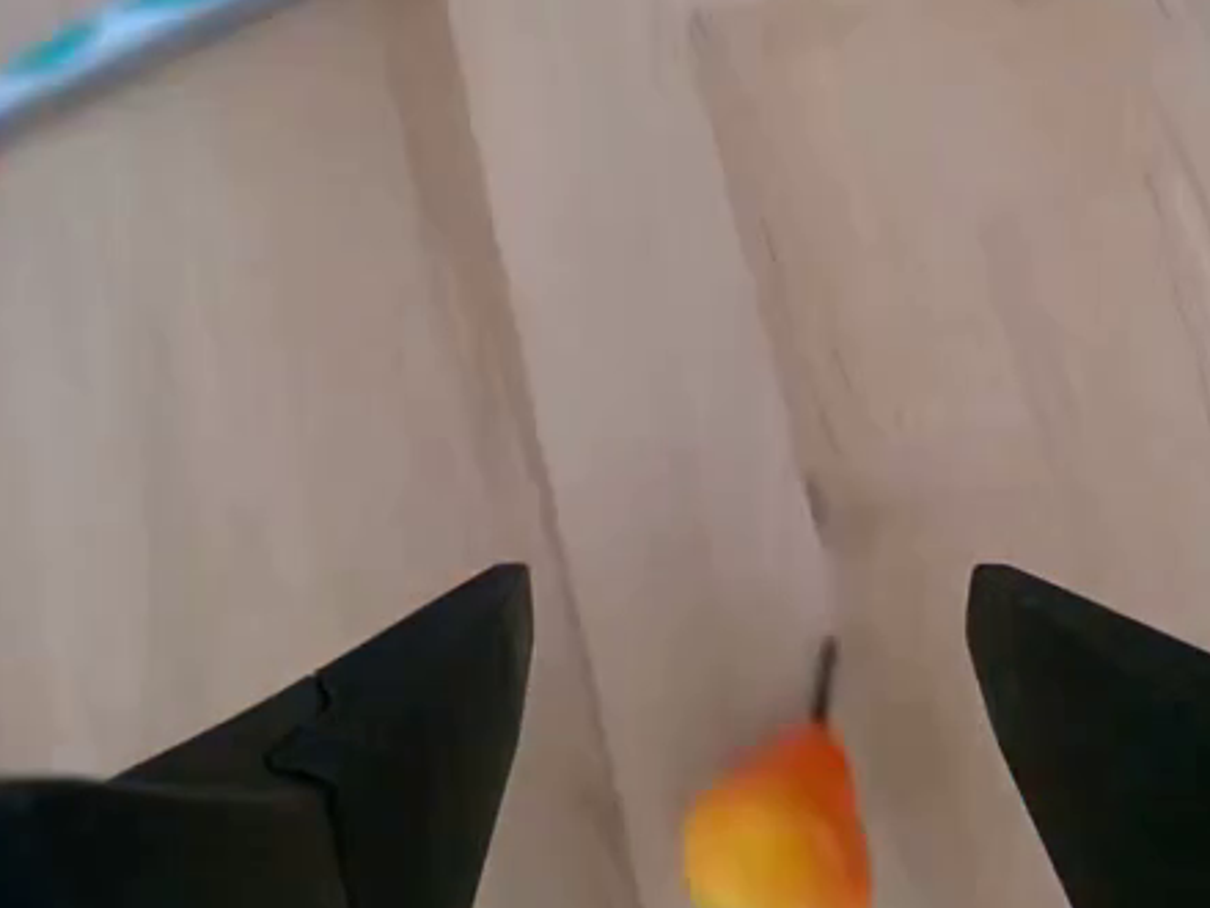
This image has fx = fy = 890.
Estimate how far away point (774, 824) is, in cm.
13.2
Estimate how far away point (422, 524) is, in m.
0.163
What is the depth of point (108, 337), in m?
0.165
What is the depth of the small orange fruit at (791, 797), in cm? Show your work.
Actual size ≈ 2.7 cm
Edges: (686, 815), (854, 787)
Apparent size = √((854 − 686)² + (815 − 787)²) = 170 px
Distance from the camera = focal length × actual size / apparent size = 890 × 2.7 / 170 = 14.1 cm
